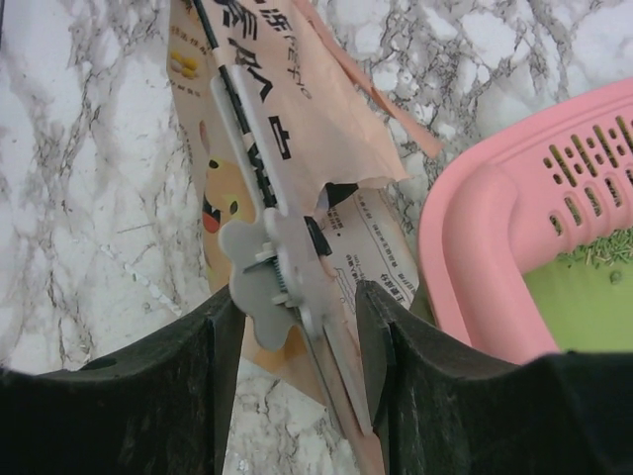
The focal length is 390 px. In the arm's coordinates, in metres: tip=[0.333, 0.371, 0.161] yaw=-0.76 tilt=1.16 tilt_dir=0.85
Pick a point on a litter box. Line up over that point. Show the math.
Litter box: pixel (544, 188)
Going straight down, the gripper lands at: (300, 287)
Gap right in the picture ≈ 0.123 m
Gap up in the picture ≈ 0.056 m
Picture right, in the arm's axes = (cos(yaw), sin(yaw)) = (cos(-0.76), sin(-0.76)) = (0.725, -0.689)
Picture up, in the arm's axes = (-sin(yaw), cos(yaw)) = (0.689, 0.725)
Move = gap right × picture right + gap up × picture up = 0.123 × (0.725, -0.689) + 0.056 × (0.689, 0.725) = (0.128, -0.044) m
New position = tip + move = (0.333, 0.371) + (0.128, -0.044) = (0.461, 0.327) m
Length of the move = √(0.128² + (-0.044)²) = 0.135 m
Lined up already (within 0.02 m)? 0.135 ≥ 0.02, so no
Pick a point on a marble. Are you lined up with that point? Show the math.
Marble: pixel (102, 267)
Going straight down, the gripper lands at: (300, 287)
Gap right in the picture ≈ -0.174 m
Gap up in the picture ≈ 0.040 m
Picture right, in the arm's axes = (cos(yaw), sin(yaw)) = (cos(-0.76), sin(-0.76)) = (0.725, -0.689)
Picture up, in the arm's axes = (-sin(yaw), cos(yaw)) = (0.689, 0.725)
Move = gap right × picture right + gap up × picture up = -0.174 × (0.725, -0.689) + 0.040 × (0.689, 0.725) = (-0.099, 0.149) m
New position = tip + move = (0.333, 0.371) + (-0.099, 0.149) = (0.234, 0.520) m
Length of the move = √((-0.099)² + 0.149²) = 0.179 m
Lined up (within 0.02 m)? 0.179 ≥ 0.02, so no
